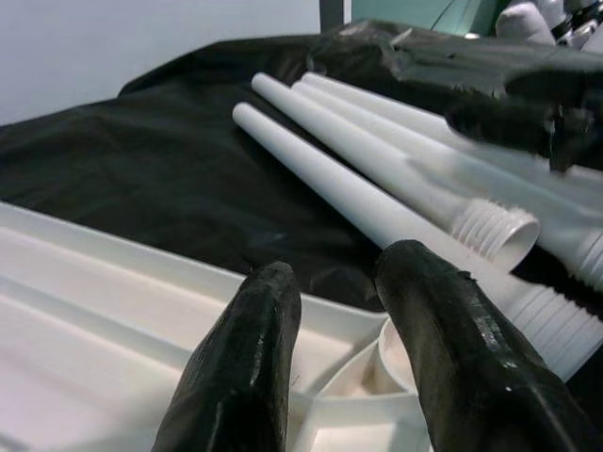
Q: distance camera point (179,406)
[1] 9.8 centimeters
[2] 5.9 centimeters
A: 2
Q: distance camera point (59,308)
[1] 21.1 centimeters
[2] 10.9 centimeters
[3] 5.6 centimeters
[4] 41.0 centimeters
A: 1
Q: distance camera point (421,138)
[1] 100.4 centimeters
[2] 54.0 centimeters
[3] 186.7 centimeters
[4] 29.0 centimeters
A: 4
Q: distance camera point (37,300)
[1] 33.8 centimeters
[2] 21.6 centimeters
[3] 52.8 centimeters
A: 2
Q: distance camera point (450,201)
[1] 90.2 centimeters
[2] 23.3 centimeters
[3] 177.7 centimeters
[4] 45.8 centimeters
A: 2
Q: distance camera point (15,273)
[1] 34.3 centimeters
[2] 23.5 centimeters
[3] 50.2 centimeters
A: 2
